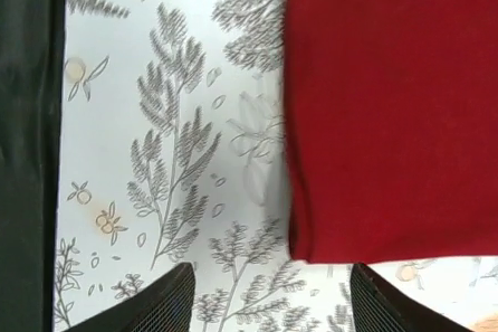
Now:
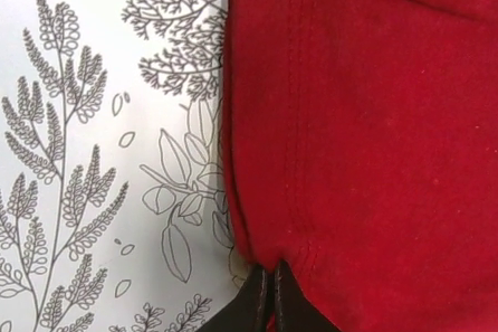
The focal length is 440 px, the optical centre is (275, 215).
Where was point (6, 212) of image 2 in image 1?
[140, 157]
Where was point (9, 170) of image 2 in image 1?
[142, 127]
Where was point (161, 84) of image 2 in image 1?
[239, 62]
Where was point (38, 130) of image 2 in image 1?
[160, 99]
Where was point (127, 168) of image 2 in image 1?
[219, 122]
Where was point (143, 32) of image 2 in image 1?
[226, 27]
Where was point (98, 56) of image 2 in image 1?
[198, 44]
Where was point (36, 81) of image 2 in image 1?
[158, 65]
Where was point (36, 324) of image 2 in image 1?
[161, 236]
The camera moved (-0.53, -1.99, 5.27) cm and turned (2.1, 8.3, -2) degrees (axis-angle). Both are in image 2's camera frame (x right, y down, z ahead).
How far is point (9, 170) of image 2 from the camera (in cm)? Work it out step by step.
Match in image 1: (142, 127)
Lens distortion: small
Corrected for the turn = (142, 127) rotated by (-2.1, -8.3, 2) degrees = (73, 133)
Shift in x = 73 − 9 = 64 px
Pixels from centre = 73 − 275 = -202 px
Depth = (focal length × move right − pixels from centre × move ahead) / shift = (440 × (-0.53) − (-202) × 5.27) / 64 = (-233.2 − (-1064.54)) / 64 = 831.34 / 64 = 13.0 cm
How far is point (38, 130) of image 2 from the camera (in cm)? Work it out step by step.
Match in image 1: (160, 99)
Lens distortion: small
Corrected for the turn = (160, 99) rotated by (-2.1, -8.3, 2) degrees = (94, 106)
Shift in x = 94 − 38 = 56 px
Pixels from centre = 94 − 275 = -181 px
Depth = (focal length × move right − pixels from centre × move ahead) / shift = (440 × (-0.53) − (-181) × 5.27) / 56 = (-233.2 − (-953.87)) / 56 = 720.67 / 56 = 12.9 cm
